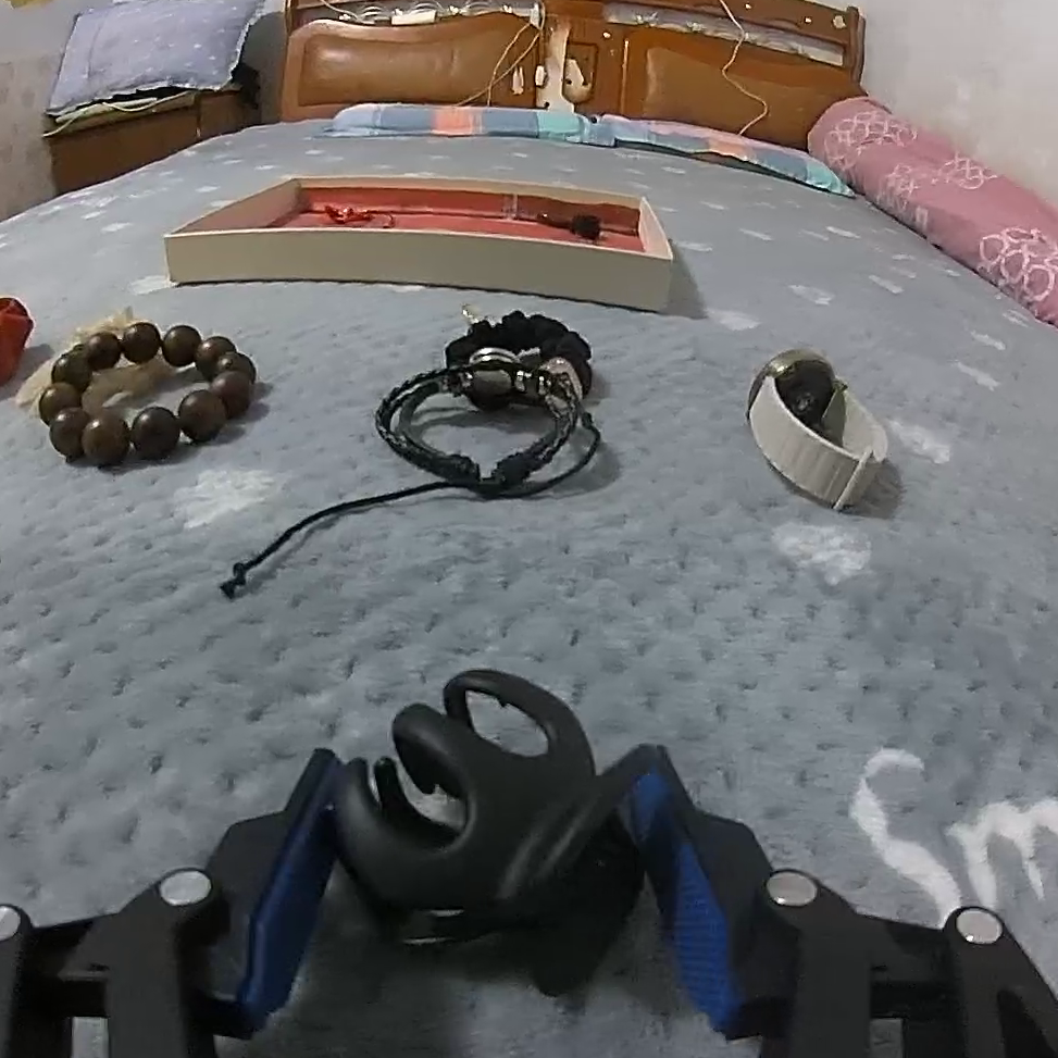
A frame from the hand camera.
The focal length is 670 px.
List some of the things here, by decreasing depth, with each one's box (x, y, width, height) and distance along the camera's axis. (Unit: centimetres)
wooden nightstand: [43, 84, 216, 110]; 149.0 cm
shallow rectangular box: [165, 176, 508, 135]; 48.3 cm
beige scrunchie: [15, 308, 163, 108]; 26.1 cm
brown wooden bead bracelet: [37, 321, 220, 147]; 21.6 cm
black braided bracelet: [221, 358, 380, 241]; 21.6 cm
white wristwatch: [747, 351, 141, 159]; 21.3 cm

